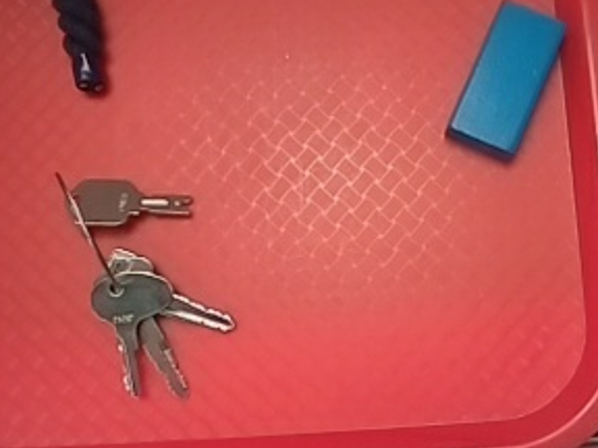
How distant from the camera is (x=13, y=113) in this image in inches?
13.46

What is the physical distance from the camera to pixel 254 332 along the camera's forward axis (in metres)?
0.31

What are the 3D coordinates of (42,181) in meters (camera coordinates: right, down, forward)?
(-0.121, -0.020, 0.335)

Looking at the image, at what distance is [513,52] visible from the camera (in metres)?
0.30

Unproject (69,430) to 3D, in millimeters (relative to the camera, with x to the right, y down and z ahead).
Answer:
(-105, 94, 316)

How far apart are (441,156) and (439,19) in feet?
0.22

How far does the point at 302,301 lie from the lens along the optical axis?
0.31 meters

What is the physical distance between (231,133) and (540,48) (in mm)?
145

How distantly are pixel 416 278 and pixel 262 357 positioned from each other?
7.7 centimetres

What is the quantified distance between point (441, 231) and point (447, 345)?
5.1 cm

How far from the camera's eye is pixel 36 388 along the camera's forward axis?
1.052 ft

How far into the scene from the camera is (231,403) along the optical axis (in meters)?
0.31

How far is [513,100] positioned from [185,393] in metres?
0.20

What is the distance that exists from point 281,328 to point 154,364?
59 millimetres

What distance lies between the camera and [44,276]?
12.93 inches

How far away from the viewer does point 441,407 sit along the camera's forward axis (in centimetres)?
29.4

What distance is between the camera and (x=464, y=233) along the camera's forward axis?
1.000 ft

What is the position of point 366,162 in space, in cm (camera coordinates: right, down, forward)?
(3.0, -2.8, 31.5)
